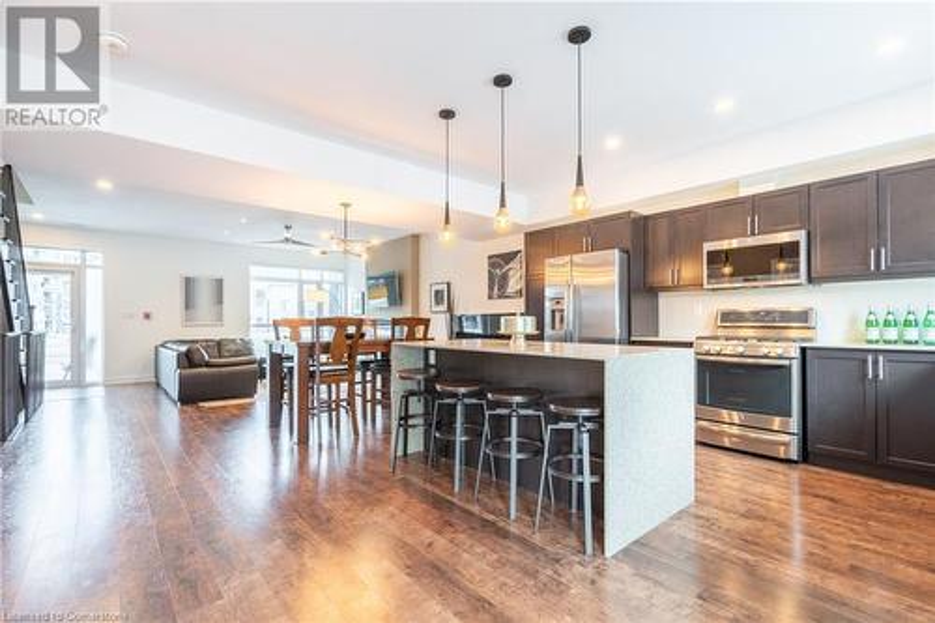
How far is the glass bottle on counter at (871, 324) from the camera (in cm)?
353.5
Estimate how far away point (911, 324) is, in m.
3.416
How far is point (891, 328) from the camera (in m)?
3.455
